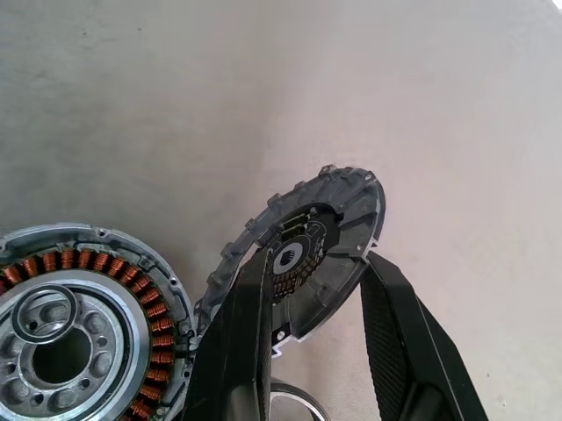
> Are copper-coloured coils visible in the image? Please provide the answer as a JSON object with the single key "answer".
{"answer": "yes"}
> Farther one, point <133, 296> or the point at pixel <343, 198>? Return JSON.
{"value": "point <133, 296>"}
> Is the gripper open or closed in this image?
Open
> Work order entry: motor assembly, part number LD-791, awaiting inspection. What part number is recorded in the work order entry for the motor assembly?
LD-791
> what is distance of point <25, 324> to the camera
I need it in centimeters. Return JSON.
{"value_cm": 11.8}
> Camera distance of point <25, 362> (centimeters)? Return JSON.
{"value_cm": 11.7}
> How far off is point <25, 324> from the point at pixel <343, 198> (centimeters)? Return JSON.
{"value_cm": 11.6}
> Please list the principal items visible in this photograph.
Motor stator with copper windings, round cover with circuit board, metal rings, gripper fingers
